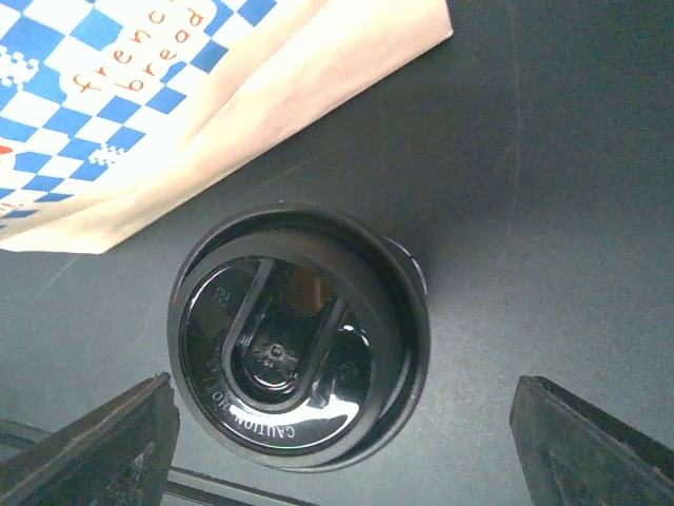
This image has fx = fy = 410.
Prompt: In order to align with the blue-checked paper bag @ [137, 100], should the arm translate left or right?
Response: left

Prompt: wrist view, how much up or down to line the jaws with the blue-checked paper bag @ [137, 100]?
Response: up: 5.7 centimeters

Prompt: How far should the end effector advance along its axis to be level with the blue-checked paper bag @ [137, 100]?
Response: 8.1 centimeters

